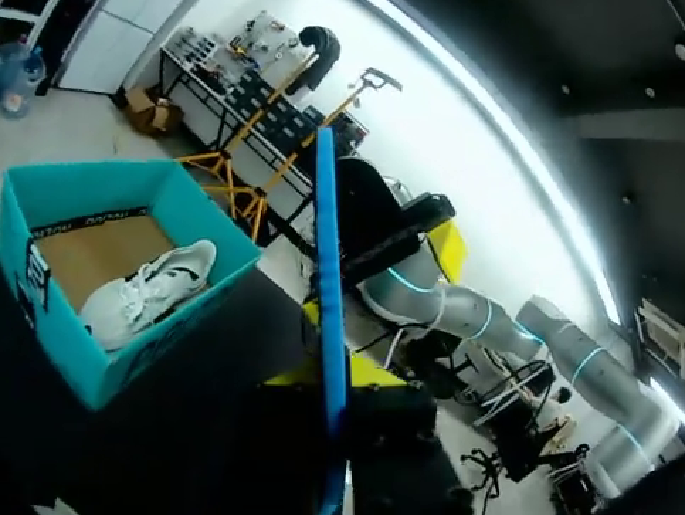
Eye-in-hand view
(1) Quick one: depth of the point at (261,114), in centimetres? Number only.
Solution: 223.8
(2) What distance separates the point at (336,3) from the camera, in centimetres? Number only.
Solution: 238.8
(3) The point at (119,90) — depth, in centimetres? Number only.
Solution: 209.7
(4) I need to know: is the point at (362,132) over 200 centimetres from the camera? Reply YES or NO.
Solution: YES
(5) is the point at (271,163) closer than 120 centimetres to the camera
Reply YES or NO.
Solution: NO
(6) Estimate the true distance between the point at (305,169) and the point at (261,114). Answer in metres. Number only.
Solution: 0.633
